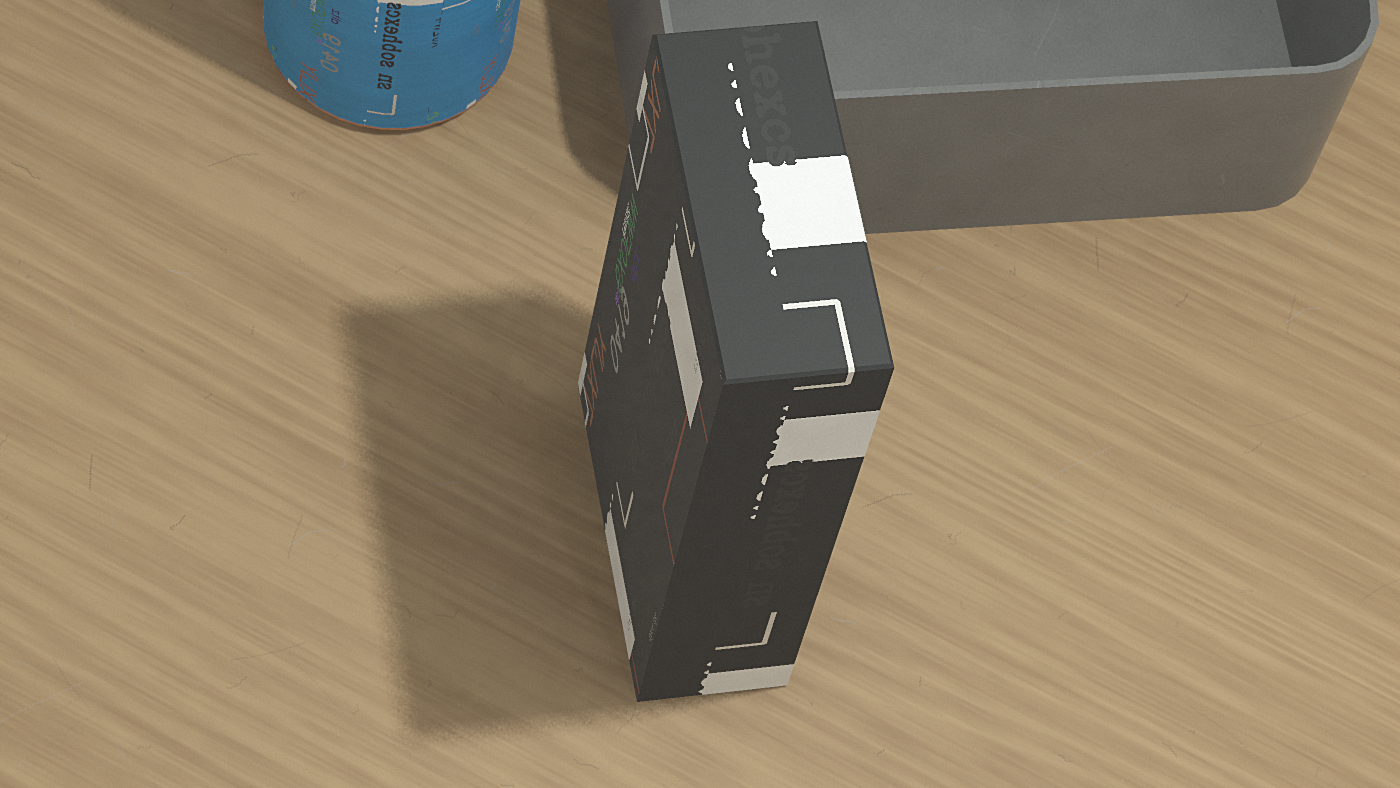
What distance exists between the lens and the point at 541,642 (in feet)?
3.700

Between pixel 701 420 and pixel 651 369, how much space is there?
5.6 cm

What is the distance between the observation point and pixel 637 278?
106.6 cm

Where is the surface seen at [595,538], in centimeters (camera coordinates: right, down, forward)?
(-2.6, 3.6, 114.3)

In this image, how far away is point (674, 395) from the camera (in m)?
1.035

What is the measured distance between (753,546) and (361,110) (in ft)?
0.634

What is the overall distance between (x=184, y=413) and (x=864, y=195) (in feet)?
0.599

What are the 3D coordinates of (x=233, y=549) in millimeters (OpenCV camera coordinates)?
(-115, 38, 1129)

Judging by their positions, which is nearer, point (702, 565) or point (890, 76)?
point (702, 565)

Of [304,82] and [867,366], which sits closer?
[867,366]

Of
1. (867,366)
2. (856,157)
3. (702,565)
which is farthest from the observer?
(856,157)

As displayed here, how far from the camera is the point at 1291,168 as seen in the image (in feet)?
3.929

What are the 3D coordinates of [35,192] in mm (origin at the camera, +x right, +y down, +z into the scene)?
(-170, -51, 1170)

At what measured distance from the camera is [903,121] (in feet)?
3.762

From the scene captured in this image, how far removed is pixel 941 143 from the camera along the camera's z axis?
1.159 meters

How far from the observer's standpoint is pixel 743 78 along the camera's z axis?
3.333ft

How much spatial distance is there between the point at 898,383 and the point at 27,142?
0.232 metres

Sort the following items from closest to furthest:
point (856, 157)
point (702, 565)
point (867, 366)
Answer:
point (867, 366) → point (702, 565) → point (856, 157)

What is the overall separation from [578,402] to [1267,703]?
0.620ft

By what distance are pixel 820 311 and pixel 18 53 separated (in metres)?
0.293

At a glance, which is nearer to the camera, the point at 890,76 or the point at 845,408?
the point at 845,408

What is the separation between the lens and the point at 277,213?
1176 mm

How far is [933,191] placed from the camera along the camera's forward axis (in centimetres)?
118.0
